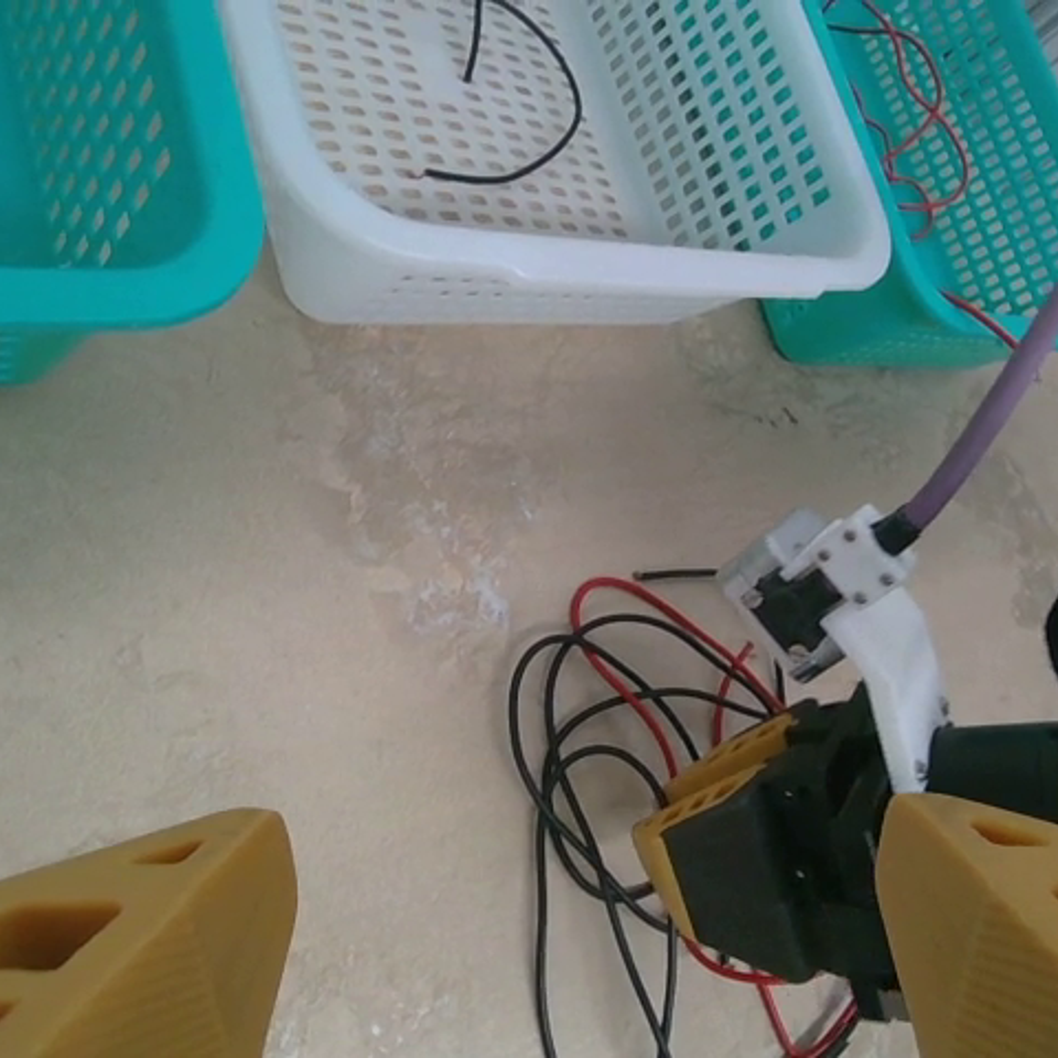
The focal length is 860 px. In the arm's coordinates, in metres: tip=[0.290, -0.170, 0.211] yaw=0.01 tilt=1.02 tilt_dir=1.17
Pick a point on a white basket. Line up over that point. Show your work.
White basket: pixel (708, 186)
Going straight down, the gripper lands at: (202, 885)
Error right in the picture ≈ 0.162 m
Error up in the picture ≈ 0.310 m
Picture right, in the arm's axes = (cos(yaw), sin(yaw)) = (cos(0.01), sin(0.01)) = (1.000, 0.010)
Picture up, in the arm's axes = (-sin(yaw), cos(yaw)) = (-0.010, 1.000)
Move = error right × picture right + error up × picture up = 0.162 × (1.000, 0.010) + 0.310 × (-0.010, 1.000) = (0.159, 0.312) m
Target = tip + move = (0.290, -0.170) + (0.159, 0.312) = (0.449, 0.142) m
Length of the move = √(0.159² + 0.312²) = 0.350 m
Lined up before the move (within 0.02 m)? 0.350 ≥ 0.02, so no
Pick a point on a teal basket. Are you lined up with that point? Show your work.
Teal basket: pixel (67, 197)
Going straight down, the gripper lands at: (202, 885)
Error right in the picture ≈ -0.080 m
Error up in the picture ≈ 0.186 m
Picture right, in the arm's axes = (cos(yaw), sin(yaw)) = (cos(0.01), sin(0.01)) = (1.000, 0.010)
Picture up, in the arm's axes = (-sin(yaw), cos(yaw)) = (-0.010, 1.000)
Move = error right × picture right + error up × picture up = -0.080 × (1.000, 0.010) + 0.186 × (-0.010, 1.000) = (-0.082, 0.185) m
Target = tip + move = (0.290, -0.170) + (-0.082, 0.185) = (0.208, 0.015) m
Length of the move = √((-0.082)² + 0.185²) = 0.202 m
Lined up (within 0.02 m)? 0.202 ≥ 0.02, so no
